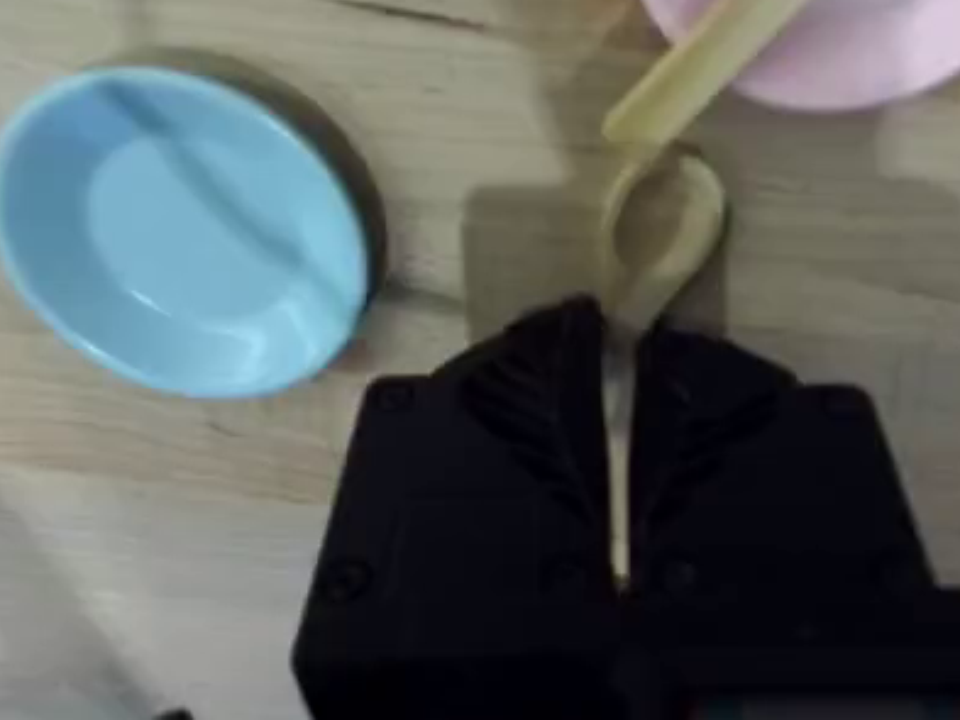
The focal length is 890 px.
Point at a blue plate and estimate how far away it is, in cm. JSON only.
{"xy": [174, 220], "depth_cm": 19.3}
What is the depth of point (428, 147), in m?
0.19
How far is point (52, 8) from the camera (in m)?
0.17
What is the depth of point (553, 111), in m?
0.18
